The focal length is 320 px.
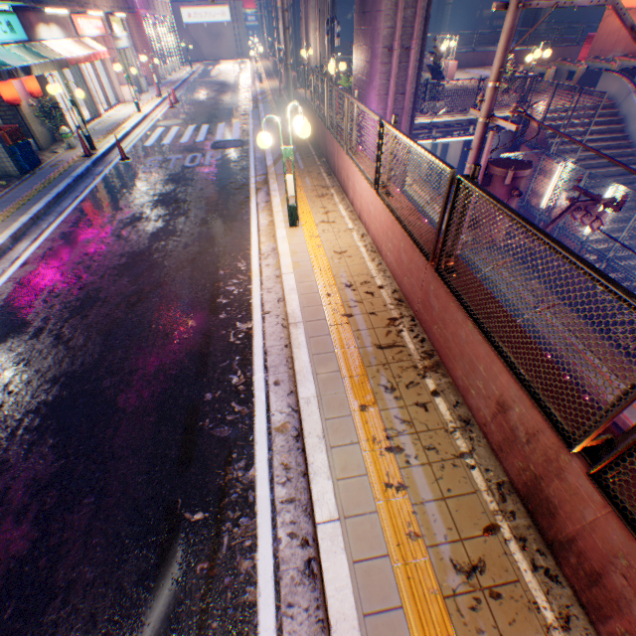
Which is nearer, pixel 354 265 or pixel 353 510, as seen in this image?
pixel 353 510

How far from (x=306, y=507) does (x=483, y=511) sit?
1.72 meters

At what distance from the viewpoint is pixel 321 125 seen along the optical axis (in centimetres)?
1055

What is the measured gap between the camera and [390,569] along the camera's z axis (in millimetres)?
2732

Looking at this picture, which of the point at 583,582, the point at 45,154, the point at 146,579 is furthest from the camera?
the point at 45,154

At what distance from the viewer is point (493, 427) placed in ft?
10.9

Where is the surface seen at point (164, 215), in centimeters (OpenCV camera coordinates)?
(-413, -277, 856)

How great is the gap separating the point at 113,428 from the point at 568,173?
17.4 meters

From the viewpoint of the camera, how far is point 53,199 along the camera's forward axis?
9.16 meters

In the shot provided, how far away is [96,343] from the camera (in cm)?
513

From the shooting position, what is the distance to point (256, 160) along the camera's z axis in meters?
11.7

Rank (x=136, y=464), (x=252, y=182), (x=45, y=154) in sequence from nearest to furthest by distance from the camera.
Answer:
(x=136, y=464)
(x=252, y=182)
(x=45, y=154)

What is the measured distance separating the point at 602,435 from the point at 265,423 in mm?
3231

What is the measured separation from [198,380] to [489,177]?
6.92 metres

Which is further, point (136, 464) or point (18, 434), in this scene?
point (18, 434)

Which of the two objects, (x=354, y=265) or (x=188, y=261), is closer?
(x=354, y=265)

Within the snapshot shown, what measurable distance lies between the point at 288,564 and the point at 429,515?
55.0 inches

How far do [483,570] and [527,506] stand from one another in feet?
2.35

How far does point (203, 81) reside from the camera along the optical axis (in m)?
28.7

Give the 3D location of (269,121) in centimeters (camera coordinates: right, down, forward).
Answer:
(-232, -943, 1528)

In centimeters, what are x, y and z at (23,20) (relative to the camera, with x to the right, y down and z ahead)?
(-1081, -1092, 1166)

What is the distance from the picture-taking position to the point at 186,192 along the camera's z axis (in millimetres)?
9695

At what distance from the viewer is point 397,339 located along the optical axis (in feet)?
15.4
